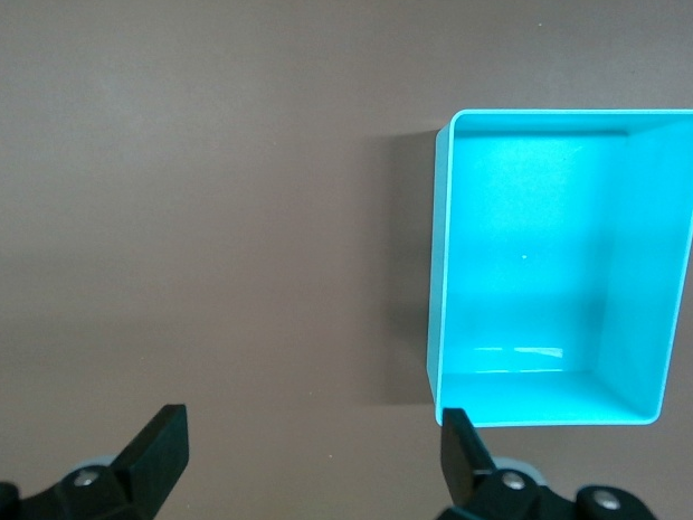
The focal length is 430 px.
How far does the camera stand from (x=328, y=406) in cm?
56.1

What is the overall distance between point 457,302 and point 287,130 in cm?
28.6

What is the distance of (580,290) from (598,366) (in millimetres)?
104

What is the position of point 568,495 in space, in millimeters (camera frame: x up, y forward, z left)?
(-329, 596, -309)

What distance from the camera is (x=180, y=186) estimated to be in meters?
0.496

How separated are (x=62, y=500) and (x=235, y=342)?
449mm

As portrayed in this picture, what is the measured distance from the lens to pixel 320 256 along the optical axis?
1.696 ft

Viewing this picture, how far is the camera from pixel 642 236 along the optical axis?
18.63 inches

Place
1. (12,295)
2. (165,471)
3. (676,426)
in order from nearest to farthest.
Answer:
(165,471) → (12,295) → (676,426)

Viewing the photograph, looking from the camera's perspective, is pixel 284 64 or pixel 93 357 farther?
pixel 93 357

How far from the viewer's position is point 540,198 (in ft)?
1.648

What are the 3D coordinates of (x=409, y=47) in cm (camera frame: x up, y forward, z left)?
(23.0, 46.7, -6.8)

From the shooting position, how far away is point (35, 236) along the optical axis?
50.6 centimetres

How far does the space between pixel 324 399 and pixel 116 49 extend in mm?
473

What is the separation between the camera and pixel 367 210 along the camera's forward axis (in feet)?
1.659

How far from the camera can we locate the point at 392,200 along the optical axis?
50.3cm

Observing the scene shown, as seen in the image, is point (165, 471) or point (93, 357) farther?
point (93, 357)

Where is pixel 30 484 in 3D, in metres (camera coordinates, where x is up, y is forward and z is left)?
(-0.304, 0.581, 0.428)

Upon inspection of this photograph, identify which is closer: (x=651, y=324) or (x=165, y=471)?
(x=165, y=471)

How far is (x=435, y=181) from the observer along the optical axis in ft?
1.633

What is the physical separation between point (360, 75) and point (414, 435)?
45.3cm

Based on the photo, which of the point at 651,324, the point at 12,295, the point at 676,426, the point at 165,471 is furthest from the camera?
the point at 676,426

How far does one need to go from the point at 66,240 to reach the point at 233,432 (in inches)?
12.39
